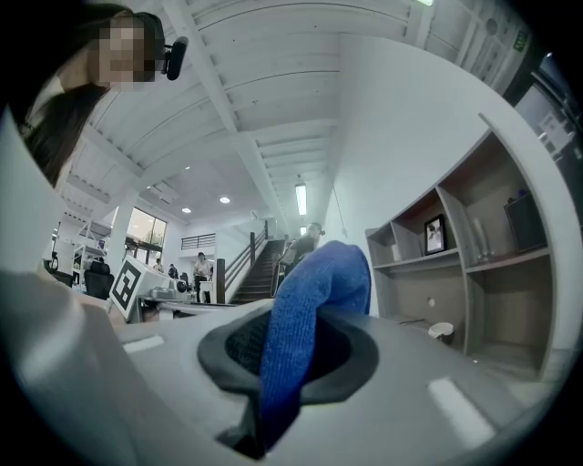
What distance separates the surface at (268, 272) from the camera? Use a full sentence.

From where the picture was taken, the surface at (268, 272) is about 405.9 centimeters away.

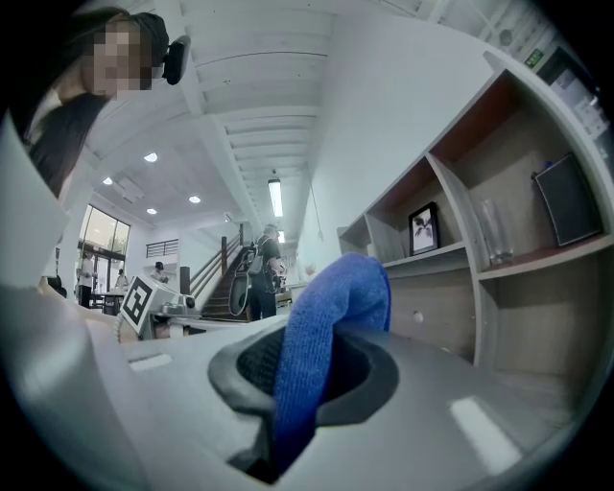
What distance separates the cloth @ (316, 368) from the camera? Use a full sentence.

From where the picture was taken, the cloth @ (316, 368) is about 6.5 centimeters away.

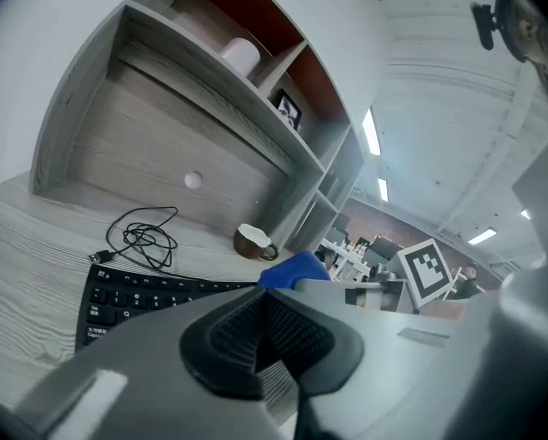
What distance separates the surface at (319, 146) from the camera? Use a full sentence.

From where the picture was taken, the surface at (319, 146) is about 51.0 centimeters away.

